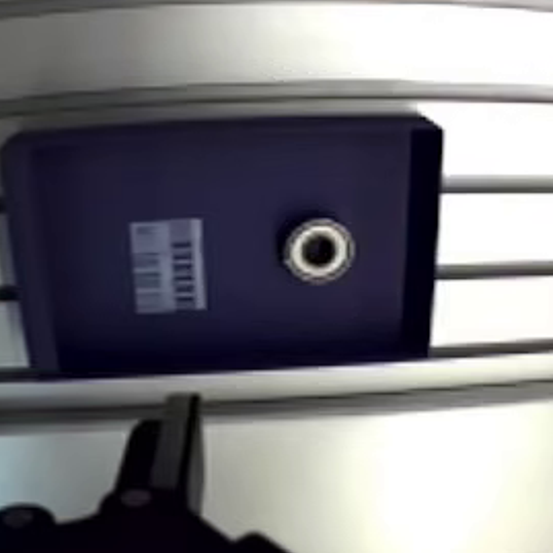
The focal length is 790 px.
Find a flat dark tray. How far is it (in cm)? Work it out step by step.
Pixel: (91, 315)
Edge pixels: (12, 255), (437, 234)
Apparent size = √((437 - 12)² + (255 - 234)²) = 426 px
True size ≈ 21.0 cm
Distance = focal length × true size / apparent size = 790 × 21.0 / 426 = 38.9 cm
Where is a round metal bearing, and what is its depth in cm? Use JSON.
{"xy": [317, 249], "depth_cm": 40.4}
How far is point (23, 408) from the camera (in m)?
0.442
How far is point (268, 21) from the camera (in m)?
0.362
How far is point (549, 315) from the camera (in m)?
0.443
